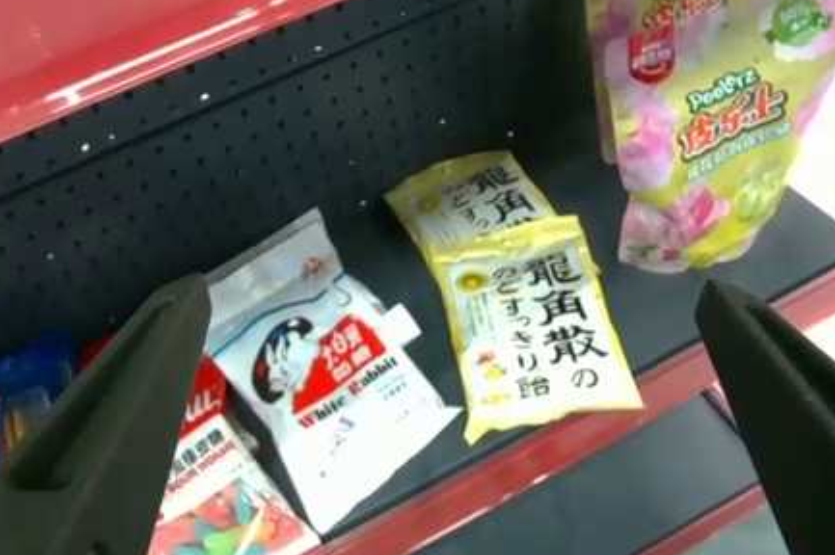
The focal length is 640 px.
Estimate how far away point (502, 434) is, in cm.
48.4
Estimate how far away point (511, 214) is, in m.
0.581
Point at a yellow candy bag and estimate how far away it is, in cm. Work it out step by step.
Position in the image: (533, 334)
Edge pixels: (453, 342), (606, 310)
Size in pixels = √((606 - 453)² + (342 - 310)²) = 156 px
Real size ≈ 12.4 cm
Distance from the camera = focal length · real size / size in pixels = 640 · 12.4 / 156 = 50.9 cm
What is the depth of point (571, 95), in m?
0.646
